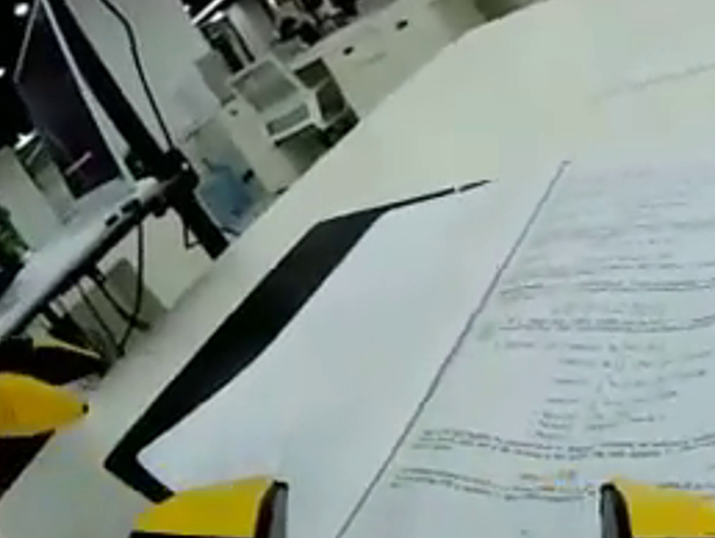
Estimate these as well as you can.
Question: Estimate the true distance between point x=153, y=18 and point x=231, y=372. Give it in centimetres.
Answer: 471.7

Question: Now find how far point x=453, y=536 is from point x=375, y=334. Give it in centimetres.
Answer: 16.7

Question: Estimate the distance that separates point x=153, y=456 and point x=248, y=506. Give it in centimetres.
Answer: 30.8

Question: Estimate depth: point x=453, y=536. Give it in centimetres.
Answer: 19.0

